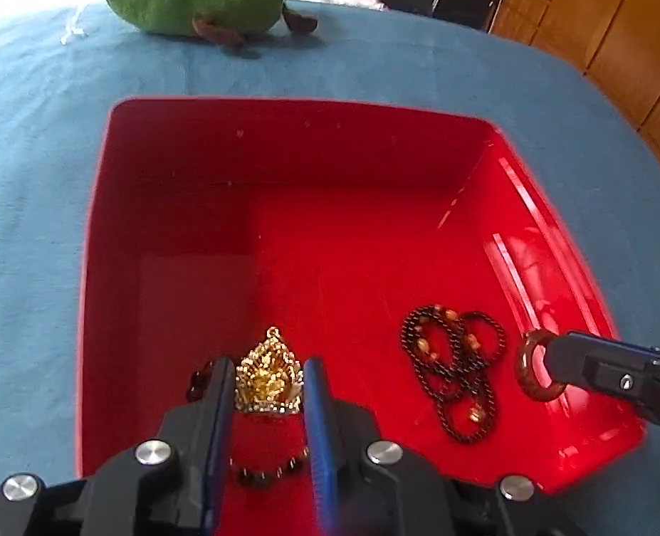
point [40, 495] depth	2 in
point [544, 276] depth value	10 in
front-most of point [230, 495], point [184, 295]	point [230, 495]
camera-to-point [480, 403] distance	9 in
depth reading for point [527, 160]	16 in
